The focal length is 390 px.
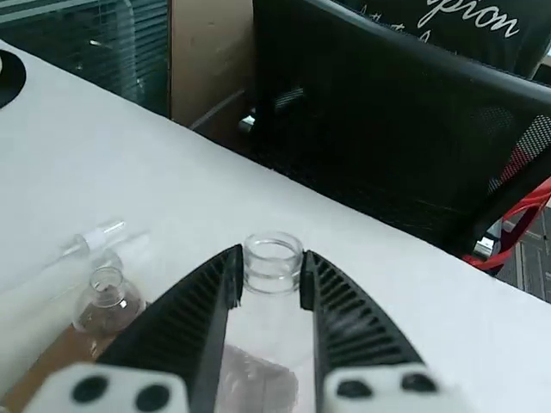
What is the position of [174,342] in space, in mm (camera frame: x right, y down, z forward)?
(-25, 31, 90)

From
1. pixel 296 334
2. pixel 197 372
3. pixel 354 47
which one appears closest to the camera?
pixel 197 372

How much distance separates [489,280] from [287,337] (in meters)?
0.264

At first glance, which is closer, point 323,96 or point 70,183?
point 70,183

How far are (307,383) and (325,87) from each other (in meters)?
0.394

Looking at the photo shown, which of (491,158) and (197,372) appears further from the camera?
(491,158)

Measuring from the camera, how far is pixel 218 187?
0.458m

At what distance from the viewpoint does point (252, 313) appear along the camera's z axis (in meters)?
0.357

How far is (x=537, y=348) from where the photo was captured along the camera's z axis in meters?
0.403

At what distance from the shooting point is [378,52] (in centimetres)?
47.6

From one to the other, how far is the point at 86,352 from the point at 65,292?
83 millimetres

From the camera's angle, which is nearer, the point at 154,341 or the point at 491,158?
the point at 154,341

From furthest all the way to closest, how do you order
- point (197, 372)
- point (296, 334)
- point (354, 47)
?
point (354, 47), point (296, 334), point (197, 372)

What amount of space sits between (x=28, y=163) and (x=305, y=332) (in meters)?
0.340

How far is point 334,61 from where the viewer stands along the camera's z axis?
0.516 metres

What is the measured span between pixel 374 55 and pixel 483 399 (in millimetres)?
389

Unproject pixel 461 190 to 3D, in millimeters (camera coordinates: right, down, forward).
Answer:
(265, -24, 573)

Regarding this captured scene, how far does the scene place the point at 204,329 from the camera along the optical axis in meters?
0.095

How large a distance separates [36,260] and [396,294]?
34.8cm

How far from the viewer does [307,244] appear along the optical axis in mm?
431

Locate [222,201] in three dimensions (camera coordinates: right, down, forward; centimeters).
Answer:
(-6.8, -0.6, 44.4)

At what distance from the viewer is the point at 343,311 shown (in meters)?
0.103

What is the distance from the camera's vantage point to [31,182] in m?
0.401
